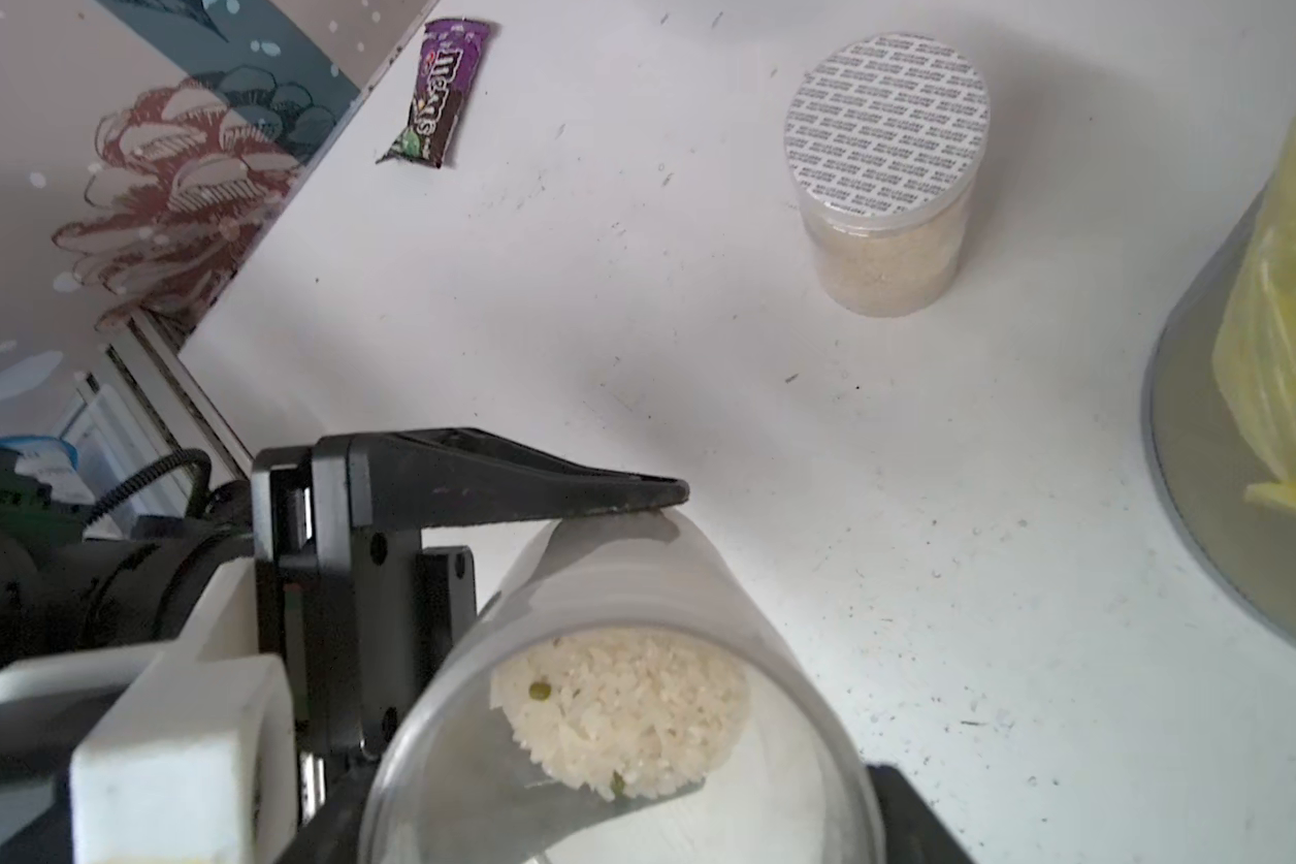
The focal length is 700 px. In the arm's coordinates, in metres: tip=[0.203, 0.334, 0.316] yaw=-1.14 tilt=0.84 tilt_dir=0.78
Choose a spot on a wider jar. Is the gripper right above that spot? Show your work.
Wider jar: pixel (886, 245)
Where the gripper would land: (828, 687)
Offset right in the picture ≈ 0.048 m
Offset up in the picture ≈ 0.181 m
Picture right, in the arm's axes = (cos(yaw), sin(yaw)) = (cos(-1.14), sin(-1.14)) = (0.418, -0.909)
Picture up, in the arm's axes = (-sin(yaw), cos(yaw)) = (0.909, 0.418)
Move = offset right * picture right + offset up * picture up = 0.048 * (0.418, -0.909) + 0.181 * (0.909, 0.418) = (0.185, 0.032) m
Goal = tip + move = (0.203, 0.334) + (0.185, 0.032) = (0.388, 0.366) m
Length of the move = sqrt(0.185^2 + 0.032^2) = 0.188 m
Lined up (within 0.02 m)? 0.188 >= 0.02, so no
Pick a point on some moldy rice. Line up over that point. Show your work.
Moldy rice: pixel (623, 707)
Where the gripper would land: (828, 687)
Offset right in the picture ≈ -0.023 m
Offset up in the picture ≈ 0.006 m, ignoring height (the point only appears below the landing spot because of the viewpoint)
Picture right, in the arm's axes = (cos(yaw), sin(yaw)) = (cos(-1.14), sin(-1.14)) = (0.418, -0.909)
Picture up, in the arm's axes = (-sin(yaw), cos(yaw)) = (0.909, 0.418)
Move = offset right * picture right + offset up * picture up = -0.023 * (0.418, -0.909) + 0.006 * (0.909, 0.418) = (-0.004, 0.023) m
Goal = tip + move = (0.203, 0.334) + (-0.004, 0.023) = (0.199, 0.357) m
Length of the move = sqrt((-0.004)^2 + 0.023^2) = 0.023 m
Lined up to begin with (within 0.02 m)? 0.023 >= 0.02, so no
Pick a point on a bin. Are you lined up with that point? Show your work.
Bin: pixel (1192, 459)
Where the gripper would land: (828, 687)
Offset right in the picture ≈ 0.159 m
Offset up in the picture ≈ 0.090 m
Picture right, in the arm's axes = (cos(yaw), sin(yaw)) = (cos(-1.14), sin(-1.14)) = (0.418, -0.909)
Picture up, in the arm's axes = (-sin(yaw), cos(yaw)) = (0.909, 0.418)
Move = offset right * picture right + offset up * picture up = 0.159 * (0.418, -0.909) + 0.090 * (0.909, 0.418) = (0.148, -0.107) m
Goal = tip + move = (0.203, 0.334) + (0.148, -0.107) = (0.351, 0.227) m
Length of the move = sqrt(0.148^2 + (-0.107)^2) = 0.183 m
Lined up (within 0.02 m)? 0.183 >= 0.02, so no
